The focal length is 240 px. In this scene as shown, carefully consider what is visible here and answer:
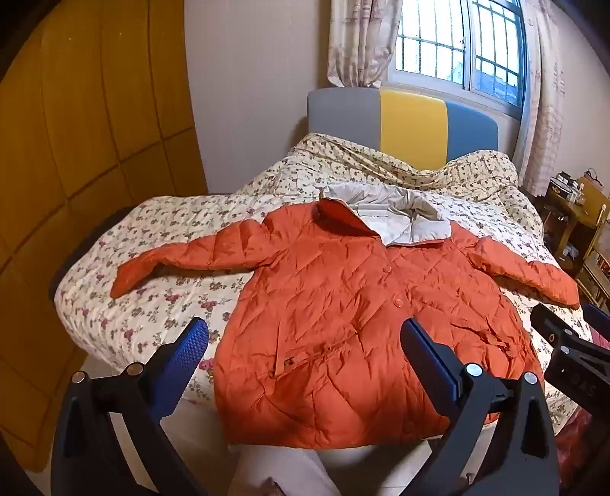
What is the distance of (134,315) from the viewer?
368mm

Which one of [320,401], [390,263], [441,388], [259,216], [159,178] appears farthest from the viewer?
[159,178]

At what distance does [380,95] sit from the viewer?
97.8 cm

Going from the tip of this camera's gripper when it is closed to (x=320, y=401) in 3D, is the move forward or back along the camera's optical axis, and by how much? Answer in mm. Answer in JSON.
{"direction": "forward", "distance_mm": 106}

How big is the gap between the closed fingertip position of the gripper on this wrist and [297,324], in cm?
19.5

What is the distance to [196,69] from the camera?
1.221m

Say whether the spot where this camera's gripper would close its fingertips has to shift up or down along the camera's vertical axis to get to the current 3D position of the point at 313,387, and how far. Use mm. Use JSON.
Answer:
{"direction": "down", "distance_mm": 123}

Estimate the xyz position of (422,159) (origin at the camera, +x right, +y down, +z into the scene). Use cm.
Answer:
(62.2, -49.9, 105.2)

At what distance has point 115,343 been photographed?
0.330 meters

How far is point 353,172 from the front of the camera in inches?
45.24

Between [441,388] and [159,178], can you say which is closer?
[441,388]

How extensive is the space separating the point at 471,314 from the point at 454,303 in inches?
1.47

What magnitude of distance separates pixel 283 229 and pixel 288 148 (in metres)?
1.284

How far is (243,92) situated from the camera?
4.368ft

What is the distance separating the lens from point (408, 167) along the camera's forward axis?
1.027 metres

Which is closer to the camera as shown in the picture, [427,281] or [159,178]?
[427,281]

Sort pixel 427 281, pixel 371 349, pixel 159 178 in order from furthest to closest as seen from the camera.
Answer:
pixel 159 178, pixel 427 281, pixel 371 349

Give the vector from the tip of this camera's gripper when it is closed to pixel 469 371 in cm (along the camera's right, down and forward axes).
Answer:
(5.9, 0.7, -7.0)

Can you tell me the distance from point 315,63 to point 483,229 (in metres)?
1.338

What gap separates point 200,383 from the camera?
0.917 feet

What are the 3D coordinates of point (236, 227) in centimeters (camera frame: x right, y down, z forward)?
(-14.9, -6.0, 50.1)

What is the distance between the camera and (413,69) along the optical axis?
1114 mm

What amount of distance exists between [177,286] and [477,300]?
562 mm

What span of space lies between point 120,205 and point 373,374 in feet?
4.601

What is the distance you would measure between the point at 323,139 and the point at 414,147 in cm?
48.5

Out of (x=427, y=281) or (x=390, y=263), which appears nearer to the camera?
(x=427, y=281)

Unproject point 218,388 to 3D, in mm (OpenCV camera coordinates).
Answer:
(-109, 170, 249)
